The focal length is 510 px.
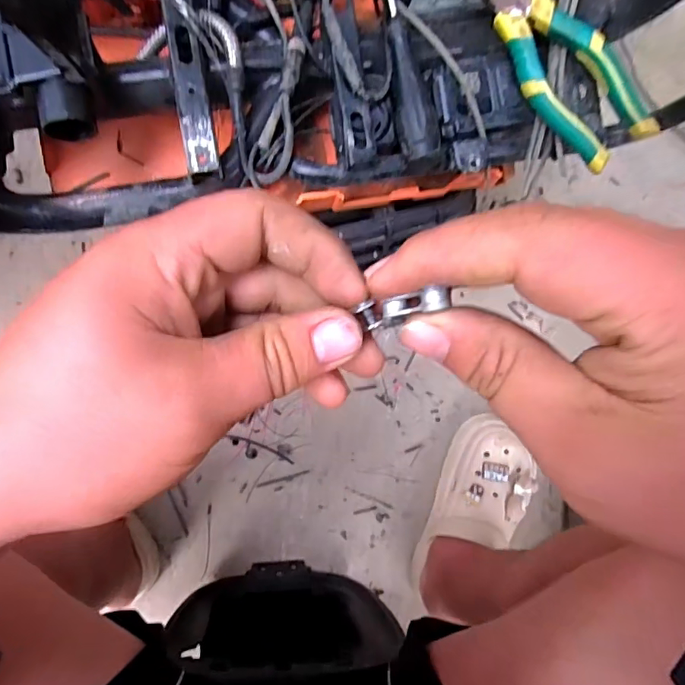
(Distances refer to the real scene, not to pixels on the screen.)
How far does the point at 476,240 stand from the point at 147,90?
14.66 inches

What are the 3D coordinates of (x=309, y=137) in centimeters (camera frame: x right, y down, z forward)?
(-3.3, -18.8, 48.1)

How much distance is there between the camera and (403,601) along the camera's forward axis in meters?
0.695

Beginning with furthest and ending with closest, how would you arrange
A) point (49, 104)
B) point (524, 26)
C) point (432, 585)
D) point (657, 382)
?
point (432, 585), point (524, 26), point (49, 104), point (657, 382)

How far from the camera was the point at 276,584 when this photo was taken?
0.661 m

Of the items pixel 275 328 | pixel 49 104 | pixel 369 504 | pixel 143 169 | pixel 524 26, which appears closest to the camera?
pixel 275 328

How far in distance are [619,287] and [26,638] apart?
31.7 cm

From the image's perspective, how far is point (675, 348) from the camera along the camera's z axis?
0.116 meters

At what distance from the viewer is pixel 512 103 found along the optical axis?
420mm

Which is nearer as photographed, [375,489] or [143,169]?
[143,169]

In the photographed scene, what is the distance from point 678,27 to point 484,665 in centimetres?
83.8

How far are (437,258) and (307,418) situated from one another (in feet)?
1.871

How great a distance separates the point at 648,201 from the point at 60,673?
0.844 metres

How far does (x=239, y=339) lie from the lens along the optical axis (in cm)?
15.0

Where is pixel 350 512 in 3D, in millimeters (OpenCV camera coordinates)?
(7, 239, 695)

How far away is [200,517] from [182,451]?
590 mm

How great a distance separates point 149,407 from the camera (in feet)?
0.419

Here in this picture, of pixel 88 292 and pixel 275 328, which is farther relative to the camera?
pixel 275 328

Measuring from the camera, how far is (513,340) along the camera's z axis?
0.146 meters

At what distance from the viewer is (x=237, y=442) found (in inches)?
26.59

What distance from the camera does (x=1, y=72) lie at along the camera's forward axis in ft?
1.125

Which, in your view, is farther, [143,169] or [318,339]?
[143,169]

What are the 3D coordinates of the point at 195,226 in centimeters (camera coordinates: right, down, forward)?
(-4.2, -3.2, 14.2)
